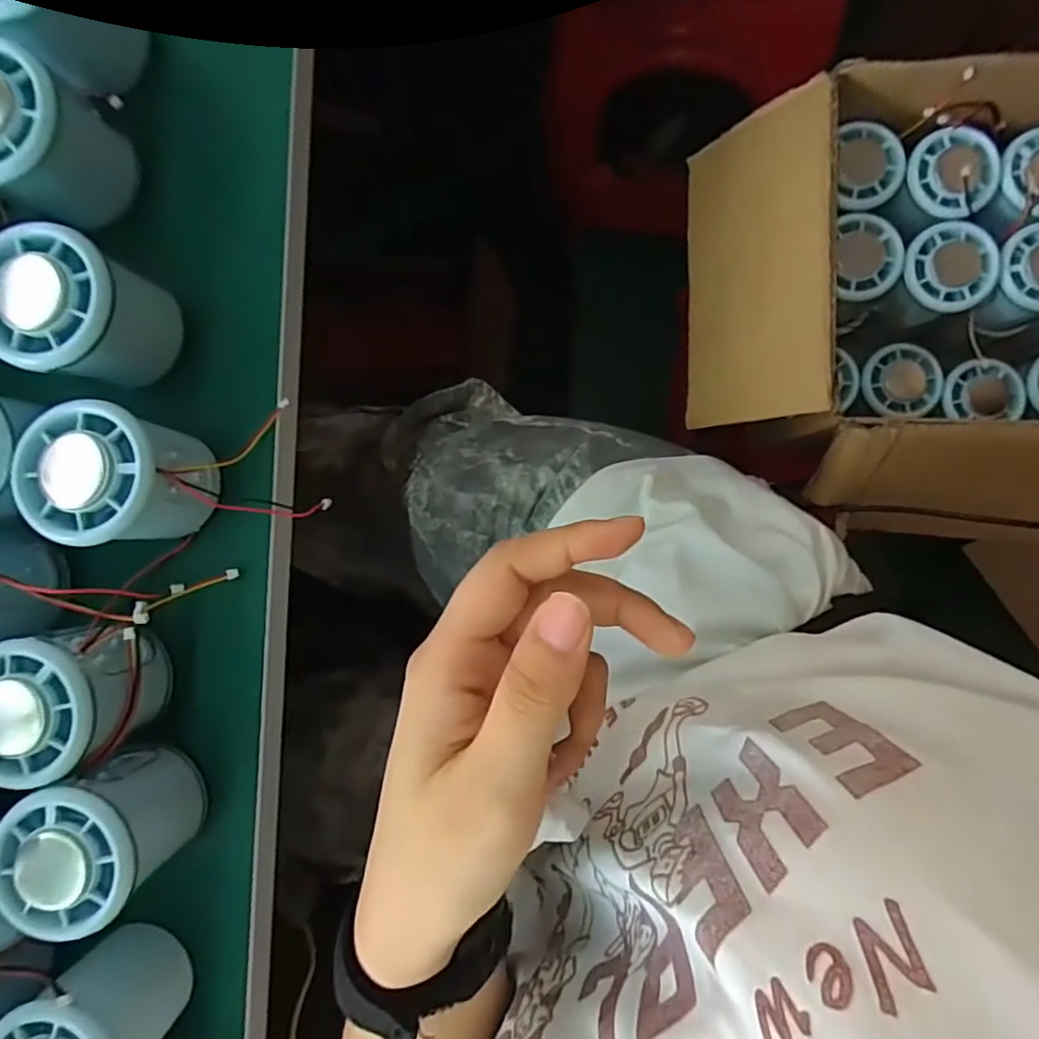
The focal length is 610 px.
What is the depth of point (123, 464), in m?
0.234
